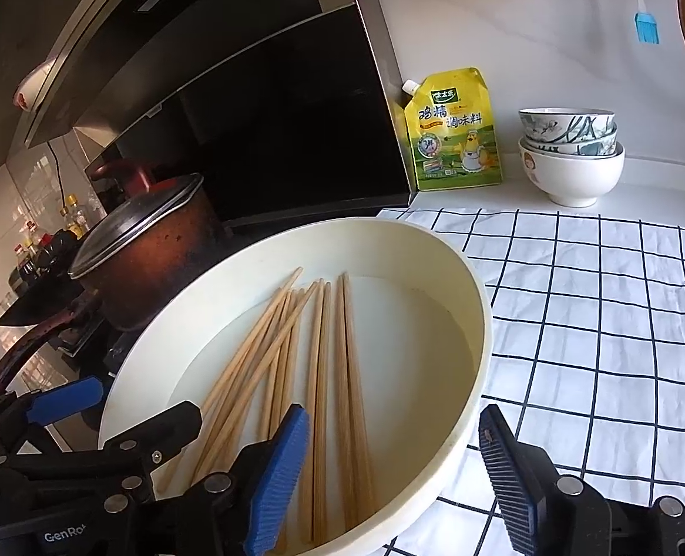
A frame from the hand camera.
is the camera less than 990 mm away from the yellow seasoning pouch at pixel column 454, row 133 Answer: yes
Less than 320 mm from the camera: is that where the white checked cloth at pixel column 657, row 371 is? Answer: yes
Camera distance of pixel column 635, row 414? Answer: roughly 161 mm
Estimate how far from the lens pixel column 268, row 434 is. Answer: roughly 222 mm
